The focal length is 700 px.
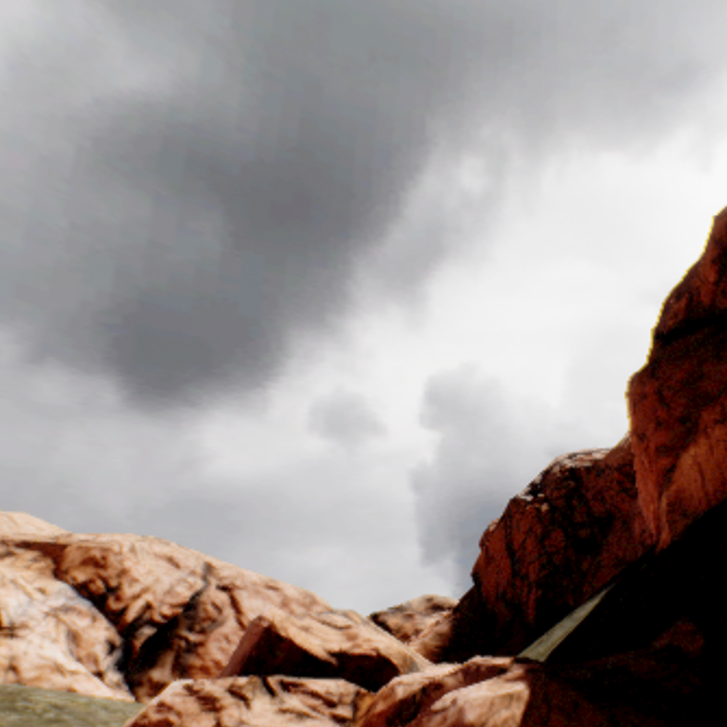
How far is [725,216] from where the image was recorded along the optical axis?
21.6m

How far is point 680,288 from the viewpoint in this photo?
24.1 metres

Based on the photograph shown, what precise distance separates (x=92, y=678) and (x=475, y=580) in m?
28.4

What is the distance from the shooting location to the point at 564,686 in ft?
39.6

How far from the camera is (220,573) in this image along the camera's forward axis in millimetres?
67528

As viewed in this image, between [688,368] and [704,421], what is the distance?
2.33m

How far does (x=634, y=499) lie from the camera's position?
3588cm

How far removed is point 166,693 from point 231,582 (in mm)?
52170

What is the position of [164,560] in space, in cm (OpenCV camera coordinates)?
(-1767, 1808, 6340)

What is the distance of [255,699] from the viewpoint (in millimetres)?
16921

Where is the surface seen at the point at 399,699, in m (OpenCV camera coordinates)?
(0.82, 7.84, 15.24)

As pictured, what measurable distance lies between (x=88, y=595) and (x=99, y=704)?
2316 cm

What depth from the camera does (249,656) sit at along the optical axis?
19.5m

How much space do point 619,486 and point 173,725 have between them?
2817 cm

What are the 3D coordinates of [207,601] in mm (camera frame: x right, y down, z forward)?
(-14334, 22505, 64595)

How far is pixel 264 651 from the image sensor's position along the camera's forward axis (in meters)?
19.5

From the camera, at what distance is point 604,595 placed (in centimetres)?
2664

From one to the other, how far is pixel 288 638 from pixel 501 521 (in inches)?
1110
